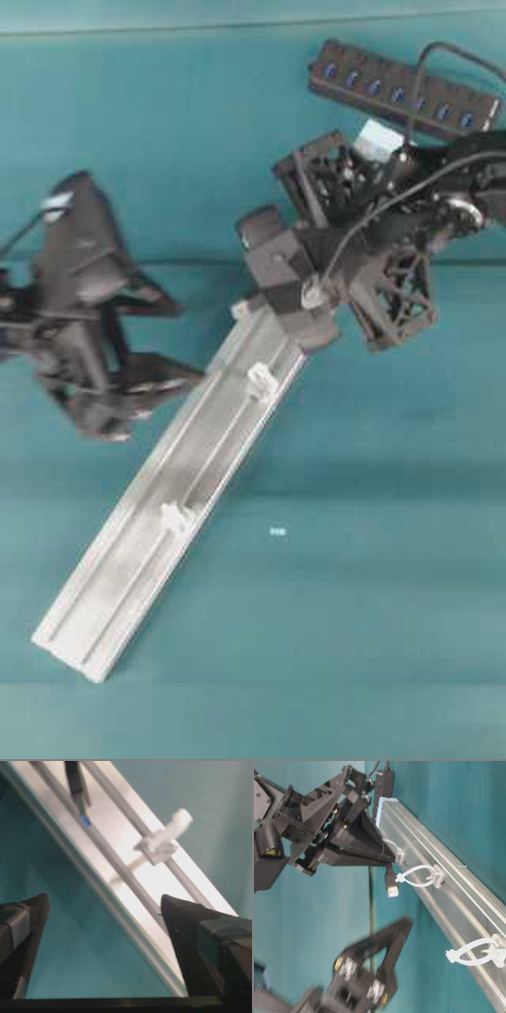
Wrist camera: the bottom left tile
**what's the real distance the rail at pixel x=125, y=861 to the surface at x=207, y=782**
about 0.119 m

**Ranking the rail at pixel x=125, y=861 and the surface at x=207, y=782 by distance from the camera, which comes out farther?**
the surface at x=207, y=782

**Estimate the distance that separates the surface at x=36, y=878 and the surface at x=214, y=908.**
about 0.117 m

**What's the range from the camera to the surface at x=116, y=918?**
about 0.219 m

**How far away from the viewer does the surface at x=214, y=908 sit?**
about 0.216 m

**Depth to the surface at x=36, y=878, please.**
about 0.220 m

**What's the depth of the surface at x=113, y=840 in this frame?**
about 0.210 m

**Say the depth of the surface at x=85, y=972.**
about 0.212 m

